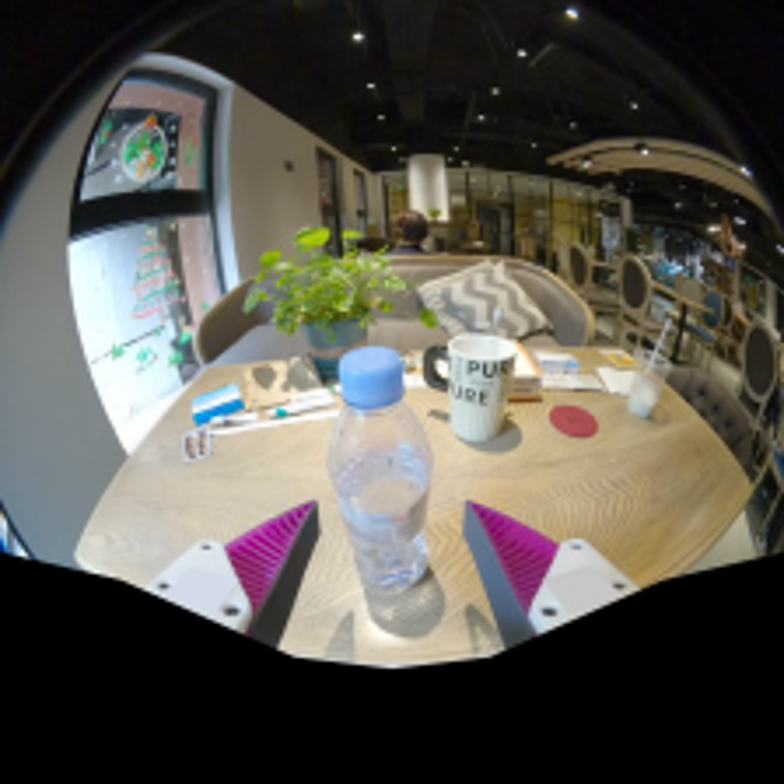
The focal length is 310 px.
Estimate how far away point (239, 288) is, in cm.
143.1
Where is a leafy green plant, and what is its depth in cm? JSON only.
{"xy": [320, 288], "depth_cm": 51.6}
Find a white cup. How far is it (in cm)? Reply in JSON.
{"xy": [649, 379], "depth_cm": 39.0}
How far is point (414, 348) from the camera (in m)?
1.248
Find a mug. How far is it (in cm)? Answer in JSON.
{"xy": [477, 386], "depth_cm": 36.9}
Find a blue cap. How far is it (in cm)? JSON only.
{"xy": [372, 376], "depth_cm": 13.7}
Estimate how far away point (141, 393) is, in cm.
99.0
